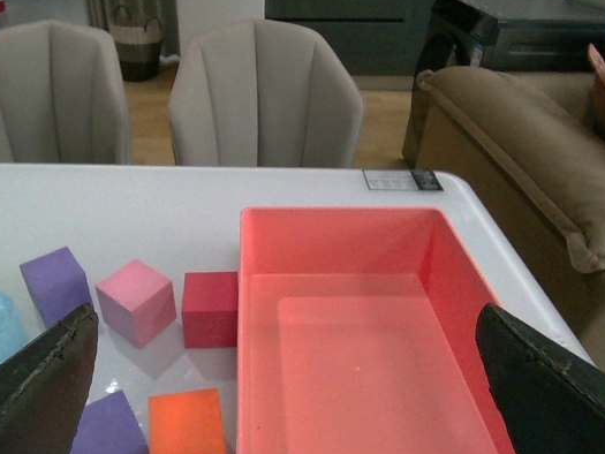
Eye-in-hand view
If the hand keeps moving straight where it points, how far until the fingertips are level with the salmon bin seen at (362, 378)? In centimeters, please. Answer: About 26 cm.
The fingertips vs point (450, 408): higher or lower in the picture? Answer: In the picture, the fingertips appear higher than point (450, 408).
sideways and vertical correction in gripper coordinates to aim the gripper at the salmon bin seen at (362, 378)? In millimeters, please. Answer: The alignment correction needed for the salmon bin seen at (362, 378) in the gripper's own frame is 112 mm right and 328 mm down.
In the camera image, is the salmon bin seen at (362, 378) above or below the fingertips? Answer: The salmon bin seen at (362, 378) appears below the fingertips in the camera image.
